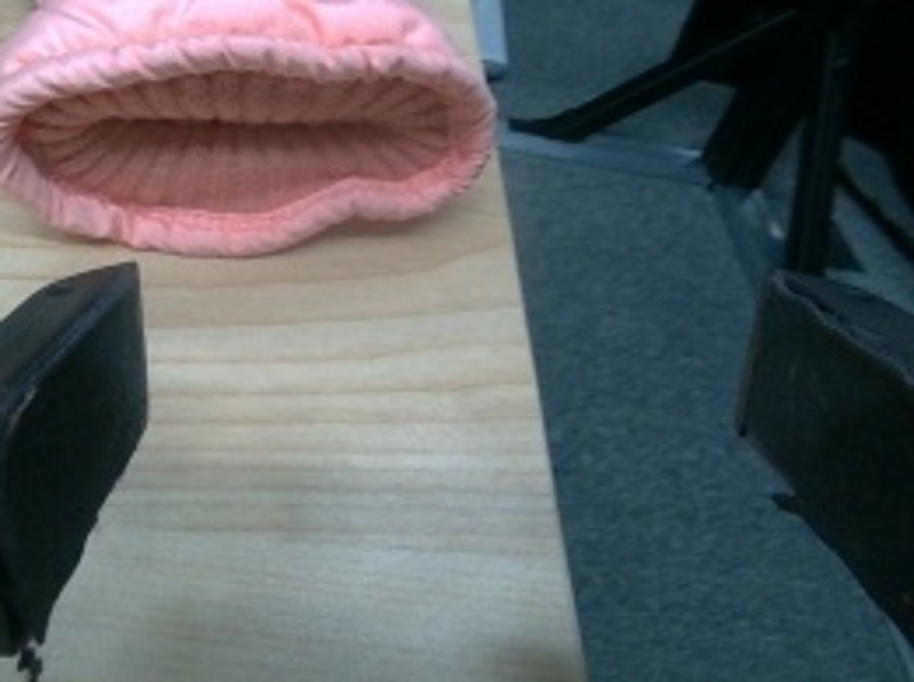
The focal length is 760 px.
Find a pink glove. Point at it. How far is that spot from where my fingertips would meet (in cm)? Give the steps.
Where the fingertips would meet: pixel (426, 330), depth ≈ 11.2 cm
Pink glove: pixel (236, 103), depth ≈ 14.0 cm
Forward = object depth - fingertip depth = 14.0 - 11.2 = 2.8 cm
Right of the fingertips ≈ -3.3 cm
Down from the fingertips ≈ -4.0 cm
Total distance = √(forward² + right² + down²) = √(2.8² + (-3.3)² + (-4.0)²) = 5.9 cm
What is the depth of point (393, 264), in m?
0.168
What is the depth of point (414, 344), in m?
0.153
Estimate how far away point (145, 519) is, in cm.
12.1
